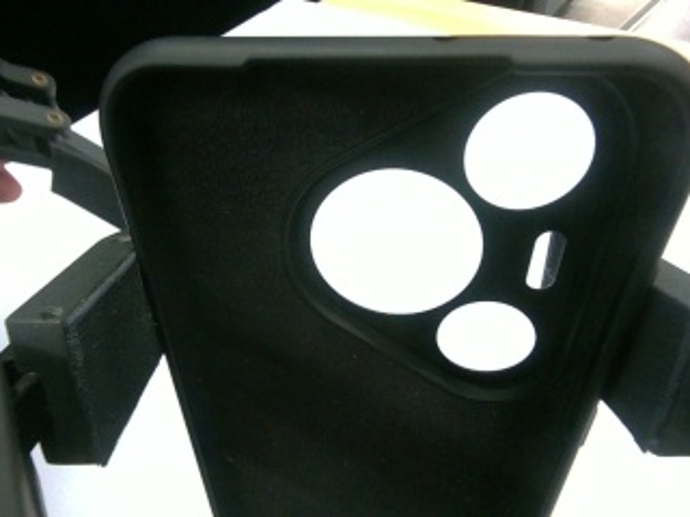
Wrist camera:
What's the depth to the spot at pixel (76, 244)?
about 320mm
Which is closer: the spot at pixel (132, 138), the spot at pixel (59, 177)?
the spot at pixel (132, 138)
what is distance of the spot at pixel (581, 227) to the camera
about 70mm
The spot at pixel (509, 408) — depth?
about 83mm
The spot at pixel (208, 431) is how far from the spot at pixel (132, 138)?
about 58mm
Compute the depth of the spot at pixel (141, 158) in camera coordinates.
about 64mm
